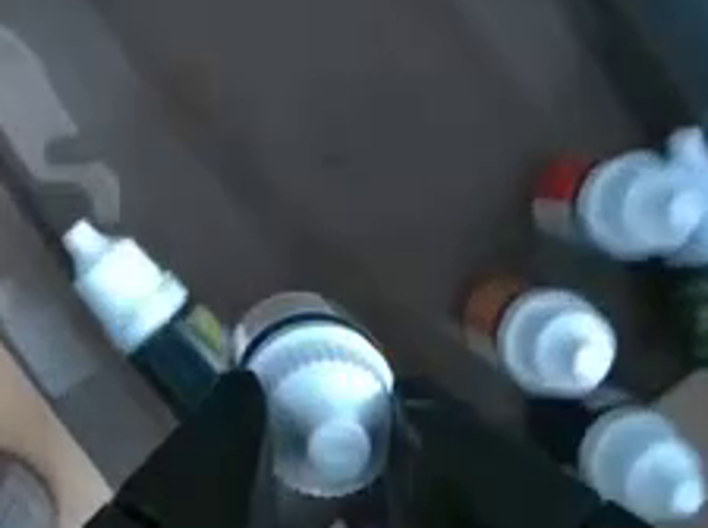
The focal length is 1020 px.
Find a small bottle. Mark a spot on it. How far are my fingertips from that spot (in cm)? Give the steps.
Where the fingertips would meet: pixel (334, 413), depth ≈ 10.9 cm
Small bottle: pixel (545, 331), depth ≈ 17.7 cm
Ahead = object depth - fingertip depth = 17.7 - 10.9 = 6.8 cm
Right of the fingertips ≈ 4.3 cm
Down from the fingertips ≈ -0.3 cm
Straight-line distance = √(ahead² + right² + down²) = √(6.8² + 4.3² + (-0.3)²) = 8.1 cm
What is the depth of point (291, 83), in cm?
21.3
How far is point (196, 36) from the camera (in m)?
0.211
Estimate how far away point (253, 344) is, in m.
0.109
